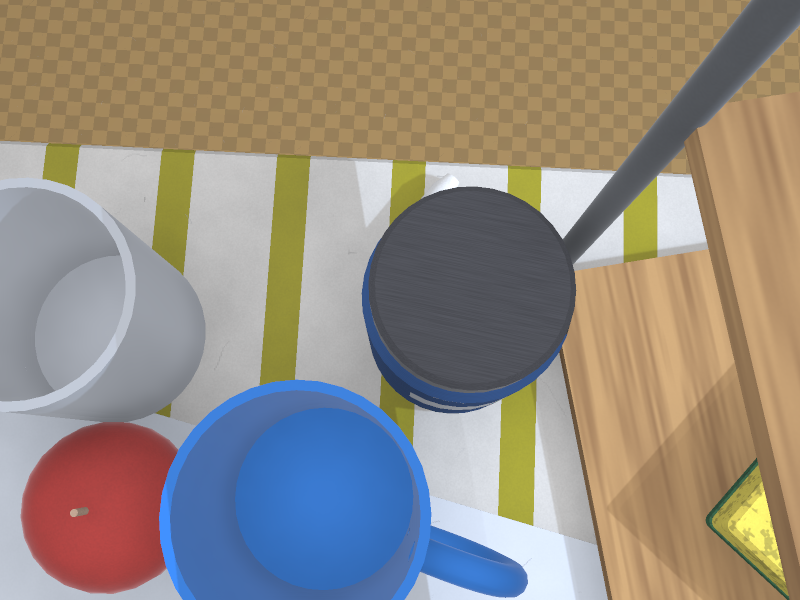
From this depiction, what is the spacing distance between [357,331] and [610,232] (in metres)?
0.113

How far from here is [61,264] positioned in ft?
1.132

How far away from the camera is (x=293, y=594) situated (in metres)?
0.317

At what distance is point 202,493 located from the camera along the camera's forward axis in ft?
0.926

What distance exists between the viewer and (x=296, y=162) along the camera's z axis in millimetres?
370

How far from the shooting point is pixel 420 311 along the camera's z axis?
0.842 feet

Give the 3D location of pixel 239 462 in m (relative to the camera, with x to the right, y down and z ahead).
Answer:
(-0.061, 0.062, 0.335)

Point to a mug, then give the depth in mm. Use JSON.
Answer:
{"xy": [310, 505], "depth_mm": 341}

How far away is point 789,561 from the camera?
17.0 centimetres

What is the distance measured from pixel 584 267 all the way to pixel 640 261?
0.023 metres

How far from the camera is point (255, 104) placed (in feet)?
4.468

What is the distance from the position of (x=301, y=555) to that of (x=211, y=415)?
0.113 metres

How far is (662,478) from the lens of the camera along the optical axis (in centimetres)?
33.9

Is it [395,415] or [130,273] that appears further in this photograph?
[395,415]

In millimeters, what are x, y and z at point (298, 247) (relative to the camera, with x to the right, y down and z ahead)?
(-42, -22, 364)

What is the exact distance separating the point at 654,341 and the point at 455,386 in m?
0.127

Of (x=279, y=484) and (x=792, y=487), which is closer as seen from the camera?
(x=792, y=487)

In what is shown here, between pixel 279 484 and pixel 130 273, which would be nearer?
pixel 130 273
